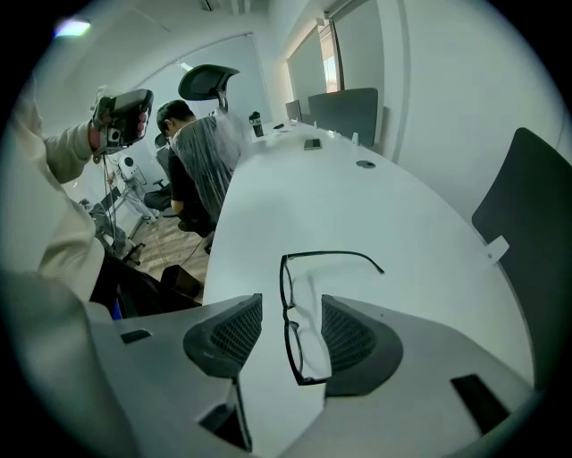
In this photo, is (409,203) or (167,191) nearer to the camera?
(409,203)

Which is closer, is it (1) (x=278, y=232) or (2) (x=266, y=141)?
(1) (x=278, y=232)

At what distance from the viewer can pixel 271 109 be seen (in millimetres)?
1671

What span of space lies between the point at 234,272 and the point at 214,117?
0.691 metres

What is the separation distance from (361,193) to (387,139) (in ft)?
1.218

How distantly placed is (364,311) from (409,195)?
358 mm

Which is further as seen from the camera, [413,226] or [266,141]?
[266,141]

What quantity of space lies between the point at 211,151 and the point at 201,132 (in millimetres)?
100

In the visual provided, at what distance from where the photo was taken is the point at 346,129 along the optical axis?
1.844 ft

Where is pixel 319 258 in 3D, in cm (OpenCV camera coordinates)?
(5.1, 5.1, 21.6)

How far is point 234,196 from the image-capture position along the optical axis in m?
0.400

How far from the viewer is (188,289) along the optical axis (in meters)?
0.871

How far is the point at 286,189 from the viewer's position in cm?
36.9

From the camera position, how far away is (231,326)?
0.222 feet

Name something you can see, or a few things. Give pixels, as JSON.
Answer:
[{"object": "glasses", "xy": [304, 358]}]

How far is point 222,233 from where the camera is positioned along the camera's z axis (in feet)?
0.978

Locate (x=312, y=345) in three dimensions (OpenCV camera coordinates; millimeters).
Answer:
(30, 149, 137)

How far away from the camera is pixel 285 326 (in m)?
0.159
